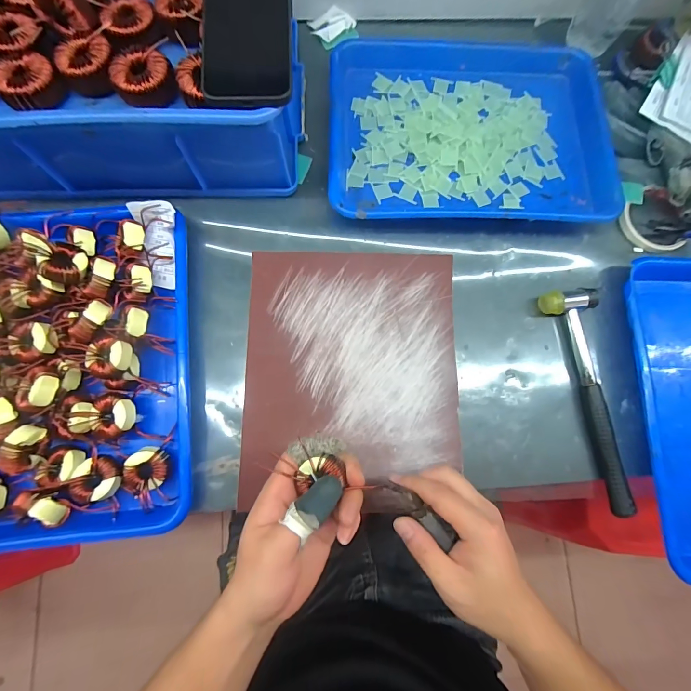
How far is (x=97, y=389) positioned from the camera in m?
0.360

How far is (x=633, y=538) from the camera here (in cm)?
55.1

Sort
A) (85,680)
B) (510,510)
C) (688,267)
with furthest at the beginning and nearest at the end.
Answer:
(85,680) > (510,510) > (688,267)

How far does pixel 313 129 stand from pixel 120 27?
20.7cm

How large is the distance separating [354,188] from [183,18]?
21.2 cm

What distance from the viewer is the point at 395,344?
15.60 inches

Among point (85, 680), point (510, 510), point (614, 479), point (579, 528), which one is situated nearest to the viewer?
point (614, 479)

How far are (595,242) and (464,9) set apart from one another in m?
0.352

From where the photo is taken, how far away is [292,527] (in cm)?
25.1

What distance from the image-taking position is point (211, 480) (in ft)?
1.182

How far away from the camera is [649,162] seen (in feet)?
1.404

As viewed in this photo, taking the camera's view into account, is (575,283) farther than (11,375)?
Yes

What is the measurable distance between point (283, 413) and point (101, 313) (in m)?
0.200

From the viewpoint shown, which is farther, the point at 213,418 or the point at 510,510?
the point at 510,510

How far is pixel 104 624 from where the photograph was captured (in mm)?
1112

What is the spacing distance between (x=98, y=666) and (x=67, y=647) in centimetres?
14.2

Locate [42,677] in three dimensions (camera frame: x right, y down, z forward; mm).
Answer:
(-806, 885, 940)

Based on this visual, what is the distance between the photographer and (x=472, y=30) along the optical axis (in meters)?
0.482

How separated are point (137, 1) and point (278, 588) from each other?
50.8 centimetres

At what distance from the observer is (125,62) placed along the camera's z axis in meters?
0.300

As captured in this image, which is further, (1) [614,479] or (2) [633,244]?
(2) [633,244]

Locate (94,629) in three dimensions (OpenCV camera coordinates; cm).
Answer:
(-77.0, 87.2, 108.5)

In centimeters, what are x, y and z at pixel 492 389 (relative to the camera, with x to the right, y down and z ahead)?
(16.3, 4.9, 39.2)
